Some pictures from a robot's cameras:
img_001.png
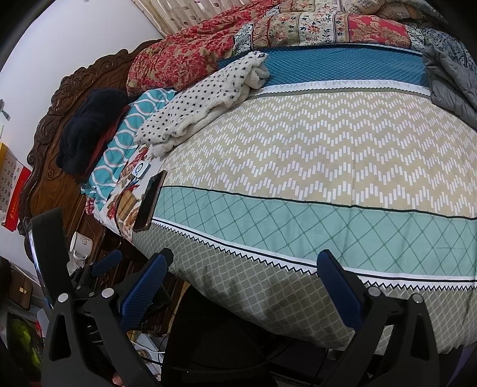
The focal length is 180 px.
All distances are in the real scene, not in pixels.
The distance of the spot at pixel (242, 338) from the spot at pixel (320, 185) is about 271 millimeters.
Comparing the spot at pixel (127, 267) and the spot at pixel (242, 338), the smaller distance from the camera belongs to the spot at pixel (242, 338).
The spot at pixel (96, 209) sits 605 millimeters from the camera.
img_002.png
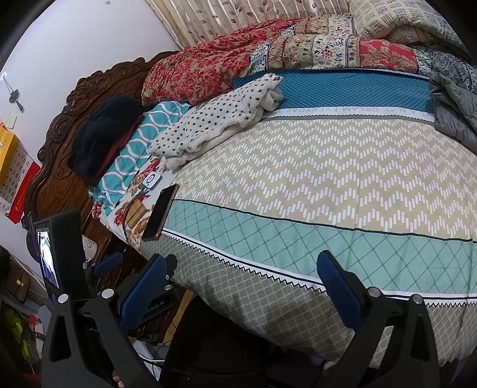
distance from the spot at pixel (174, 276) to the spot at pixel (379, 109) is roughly 602 millimeters
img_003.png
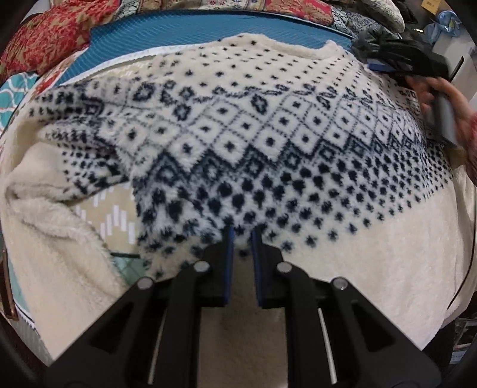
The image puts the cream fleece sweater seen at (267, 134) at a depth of 129 millimeters.
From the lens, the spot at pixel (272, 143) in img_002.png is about 395 millimeters away.
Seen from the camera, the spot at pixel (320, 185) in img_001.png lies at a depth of 242 millimeters.
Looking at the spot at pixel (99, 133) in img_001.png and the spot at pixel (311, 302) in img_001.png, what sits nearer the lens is the spot at pixel (311, 302) in img_001.png.
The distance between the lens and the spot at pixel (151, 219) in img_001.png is 383 millimeters.
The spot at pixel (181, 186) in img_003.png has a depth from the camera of 105 millimeters.
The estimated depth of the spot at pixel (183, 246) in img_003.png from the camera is 102 millimeters.
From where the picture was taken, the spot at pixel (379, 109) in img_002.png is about 304 millimeters away.
